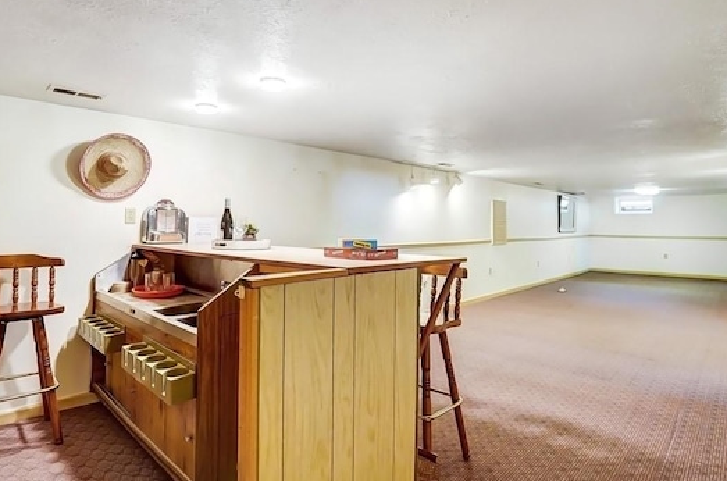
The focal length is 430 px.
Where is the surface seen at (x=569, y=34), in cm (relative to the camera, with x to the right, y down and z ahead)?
(81, -82, 180)

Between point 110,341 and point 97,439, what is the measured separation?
1.82 feet

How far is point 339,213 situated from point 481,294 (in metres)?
3.16

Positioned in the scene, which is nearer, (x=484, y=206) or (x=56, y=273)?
(x=56, y=273)

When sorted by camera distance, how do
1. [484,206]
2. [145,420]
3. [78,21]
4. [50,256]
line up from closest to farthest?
1. [78,21]
2. [145,420]
3. [50,256]
4. [484,206]

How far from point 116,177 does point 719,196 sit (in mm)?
11380

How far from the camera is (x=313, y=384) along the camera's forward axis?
1.27 metres

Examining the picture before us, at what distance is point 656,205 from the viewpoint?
408 inches

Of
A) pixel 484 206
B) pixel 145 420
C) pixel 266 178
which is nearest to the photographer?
pixel 145 420

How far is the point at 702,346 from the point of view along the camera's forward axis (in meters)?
4.31

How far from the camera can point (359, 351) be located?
142 centimetres

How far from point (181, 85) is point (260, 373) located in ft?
5.87

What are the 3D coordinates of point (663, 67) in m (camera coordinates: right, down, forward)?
(1.41, -0.81, 2.18)

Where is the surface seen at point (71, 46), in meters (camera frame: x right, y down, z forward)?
(-1.25, -0.83, 1.78)

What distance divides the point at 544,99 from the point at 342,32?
1486mm

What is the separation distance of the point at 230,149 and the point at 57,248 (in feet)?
4.66

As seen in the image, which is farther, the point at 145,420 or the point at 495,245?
the point at 495,245

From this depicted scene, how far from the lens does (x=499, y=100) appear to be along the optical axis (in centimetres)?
267

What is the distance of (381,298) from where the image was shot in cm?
151

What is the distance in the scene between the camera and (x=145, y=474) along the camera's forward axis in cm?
190

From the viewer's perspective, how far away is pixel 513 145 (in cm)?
403

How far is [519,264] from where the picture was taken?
25.2 feet

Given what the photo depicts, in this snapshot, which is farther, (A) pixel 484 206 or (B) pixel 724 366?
(A) pixel 484 206
